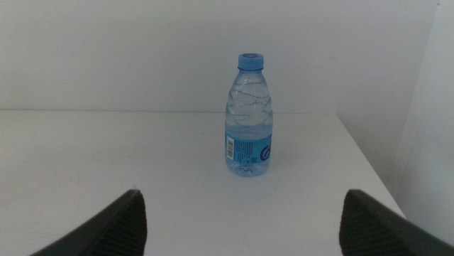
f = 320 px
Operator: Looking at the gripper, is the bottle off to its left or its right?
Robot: right
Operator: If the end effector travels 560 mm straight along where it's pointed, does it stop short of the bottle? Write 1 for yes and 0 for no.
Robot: 0
